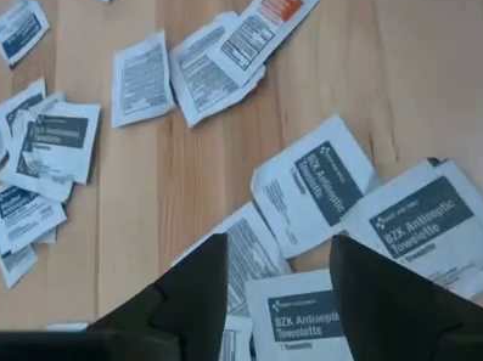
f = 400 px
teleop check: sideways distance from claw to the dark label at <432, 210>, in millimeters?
Looks like 69 mm to the right.
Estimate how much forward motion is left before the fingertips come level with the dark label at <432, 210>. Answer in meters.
Still 0.055 m.
